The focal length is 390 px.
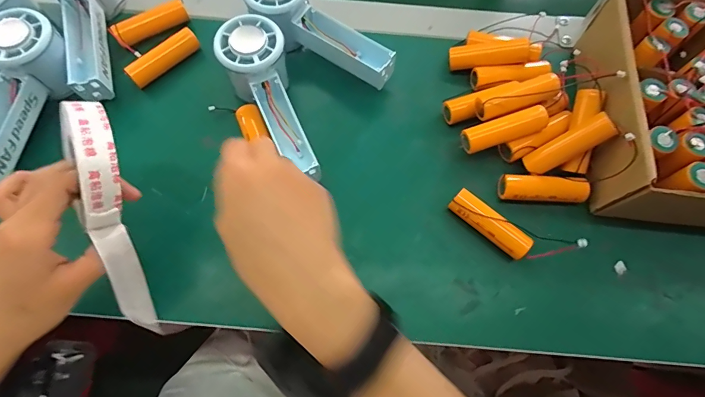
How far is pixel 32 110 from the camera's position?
34.2cm

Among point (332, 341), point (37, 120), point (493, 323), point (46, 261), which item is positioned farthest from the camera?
point (37, 120)

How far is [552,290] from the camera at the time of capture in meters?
0.325

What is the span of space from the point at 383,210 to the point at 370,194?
0.019m

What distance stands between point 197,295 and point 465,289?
22.6 cm

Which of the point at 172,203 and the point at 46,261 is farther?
the point at 172,203

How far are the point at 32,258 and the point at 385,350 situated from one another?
0.717 feet

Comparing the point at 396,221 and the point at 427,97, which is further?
the point at 427,97

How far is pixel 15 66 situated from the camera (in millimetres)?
323

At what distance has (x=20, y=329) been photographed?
24.3cm

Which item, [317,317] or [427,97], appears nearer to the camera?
[317,317]

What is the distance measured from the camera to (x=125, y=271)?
0.271m

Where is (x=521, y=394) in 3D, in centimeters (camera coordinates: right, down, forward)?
(32.8, 38.1, 76.8)

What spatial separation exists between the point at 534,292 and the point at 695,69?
21.4cm

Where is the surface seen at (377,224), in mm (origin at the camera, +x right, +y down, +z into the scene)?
(21, 23, 337)

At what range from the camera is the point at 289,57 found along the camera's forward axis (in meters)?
0.394

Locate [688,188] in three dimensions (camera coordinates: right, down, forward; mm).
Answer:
(245, -8, 287)

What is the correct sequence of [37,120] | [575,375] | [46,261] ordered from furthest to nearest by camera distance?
[575,375], [37,120], [46,261]

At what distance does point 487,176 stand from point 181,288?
28.7cm

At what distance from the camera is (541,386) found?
0.773 meters

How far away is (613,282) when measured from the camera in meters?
0.331

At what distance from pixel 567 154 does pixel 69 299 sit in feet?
1.266

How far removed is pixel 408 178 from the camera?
1.169 feet
